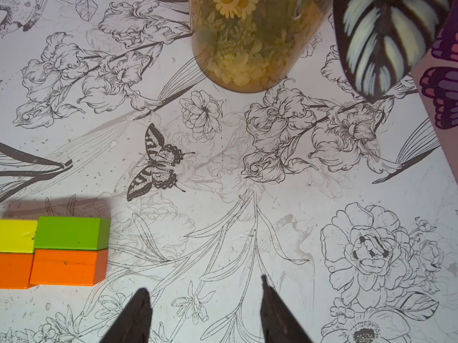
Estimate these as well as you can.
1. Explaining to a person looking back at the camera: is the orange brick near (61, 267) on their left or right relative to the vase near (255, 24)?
right
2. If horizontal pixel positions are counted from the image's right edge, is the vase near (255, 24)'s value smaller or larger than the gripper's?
smaller
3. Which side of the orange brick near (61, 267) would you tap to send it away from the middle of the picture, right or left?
right
